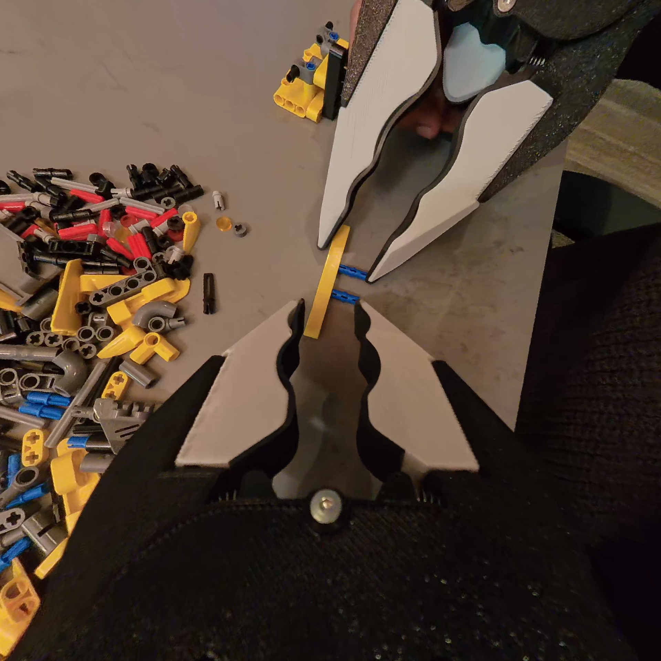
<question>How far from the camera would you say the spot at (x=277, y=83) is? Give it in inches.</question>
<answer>7.5 in</answer>
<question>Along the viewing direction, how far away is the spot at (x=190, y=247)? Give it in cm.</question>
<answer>15.3 cm</answer>
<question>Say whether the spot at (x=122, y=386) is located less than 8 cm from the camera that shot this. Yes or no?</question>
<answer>no</answer>
